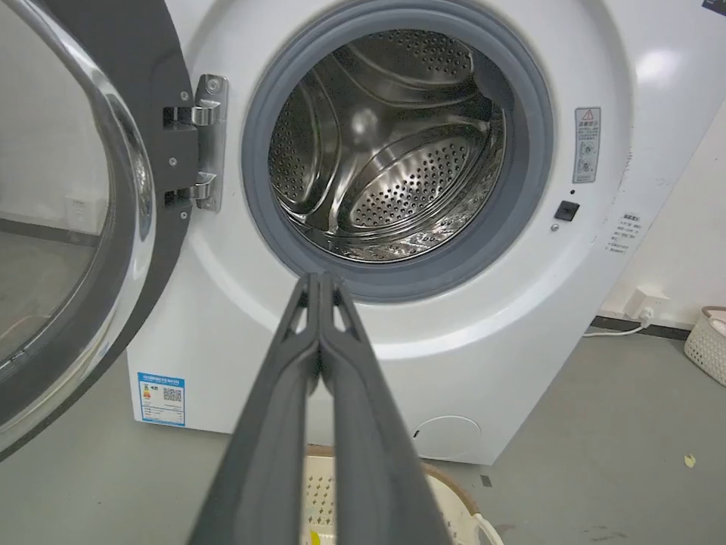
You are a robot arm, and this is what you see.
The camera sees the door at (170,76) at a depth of 11.1 inches.
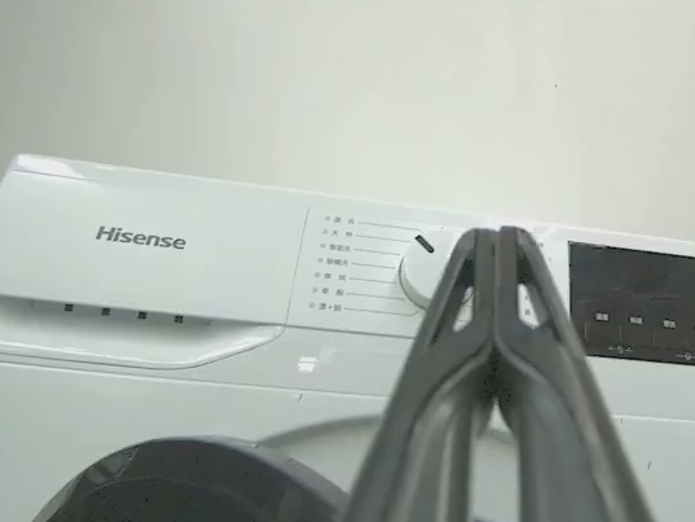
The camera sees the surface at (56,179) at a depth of 19.3 inches.
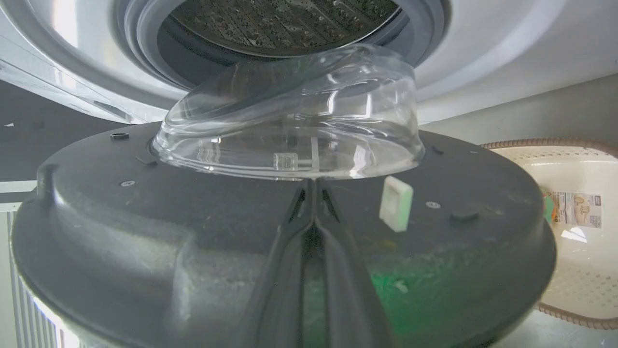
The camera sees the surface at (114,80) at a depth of 11.6 inches.
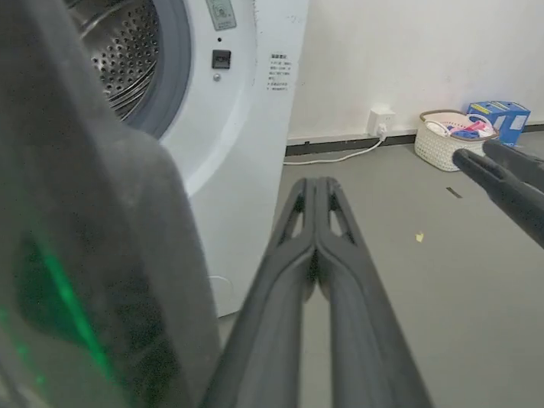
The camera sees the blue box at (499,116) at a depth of 53.0 inches.
